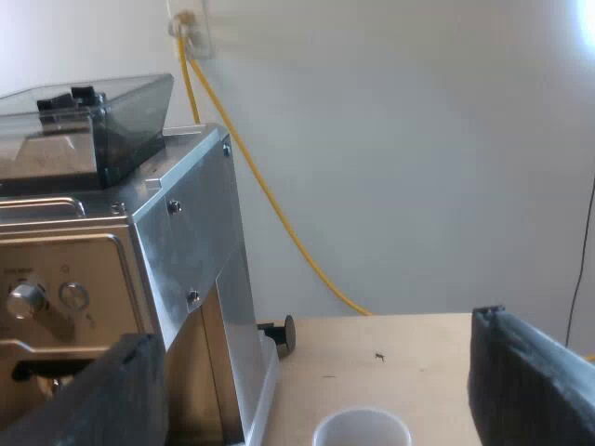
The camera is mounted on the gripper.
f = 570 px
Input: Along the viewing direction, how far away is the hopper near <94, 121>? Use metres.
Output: 0.388 m or so.
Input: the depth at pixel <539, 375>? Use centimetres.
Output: Looks like 8.6 cm.
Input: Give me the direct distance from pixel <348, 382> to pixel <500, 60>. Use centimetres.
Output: It comes to 78.1 cm.
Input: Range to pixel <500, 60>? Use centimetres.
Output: The camera is 115.3 cm from pixel <500, 60>.
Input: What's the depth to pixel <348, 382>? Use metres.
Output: Maybe 0.690 m.
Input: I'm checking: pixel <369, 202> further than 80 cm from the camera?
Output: yes
